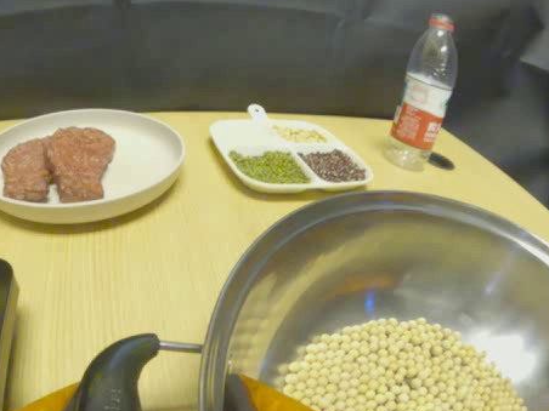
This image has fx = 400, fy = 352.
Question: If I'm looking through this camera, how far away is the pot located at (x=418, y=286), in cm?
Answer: About 25.8 centimetres

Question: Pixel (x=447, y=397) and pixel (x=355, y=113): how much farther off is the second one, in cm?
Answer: About 47.6 centimetres

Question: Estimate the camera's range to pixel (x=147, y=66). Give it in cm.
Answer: About 49.0 centimetres

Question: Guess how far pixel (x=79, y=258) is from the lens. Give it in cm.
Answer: About 26.3 centimetres

